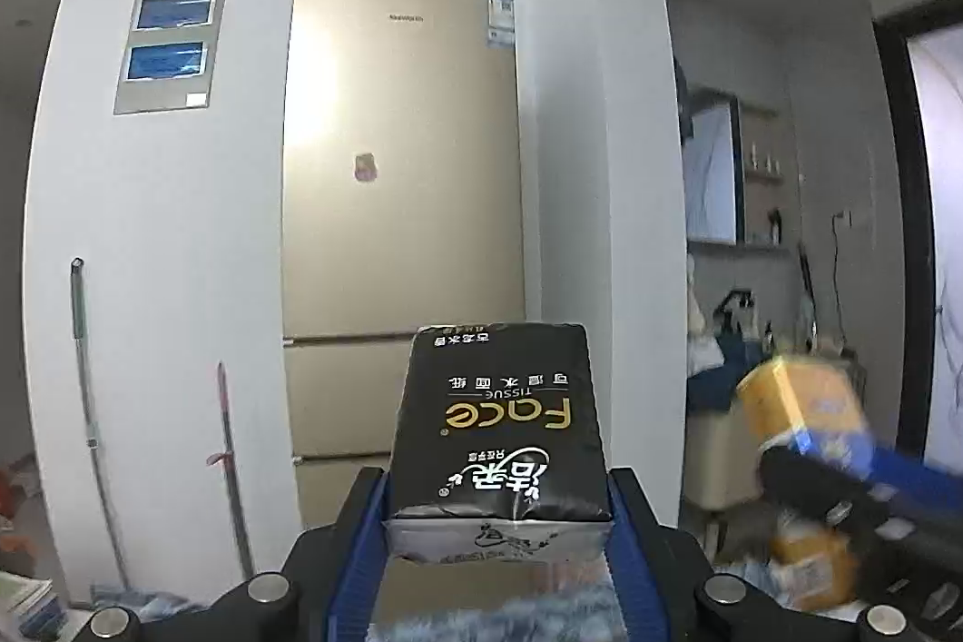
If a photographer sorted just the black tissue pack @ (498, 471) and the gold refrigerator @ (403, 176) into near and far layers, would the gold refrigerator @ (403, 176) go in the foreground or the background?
The background.
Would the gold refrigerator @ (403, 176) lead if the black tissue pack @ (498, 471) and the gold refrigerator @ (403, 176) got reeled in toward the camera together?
No.
